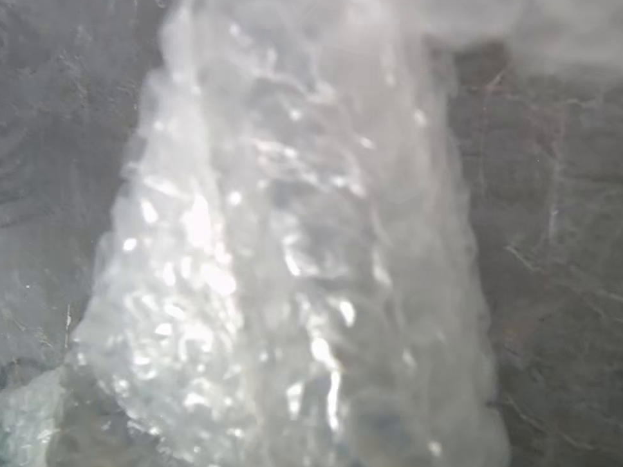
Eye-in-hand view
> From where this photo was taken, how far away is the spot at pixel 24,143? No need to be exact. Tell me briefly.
It's 32 cm away.
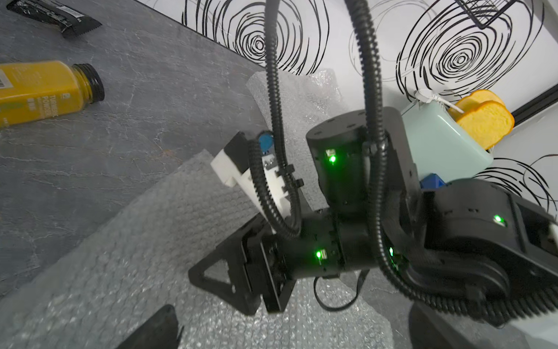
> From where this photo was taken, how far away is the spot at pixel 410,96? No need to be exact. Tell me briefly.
It's 64 cm away.
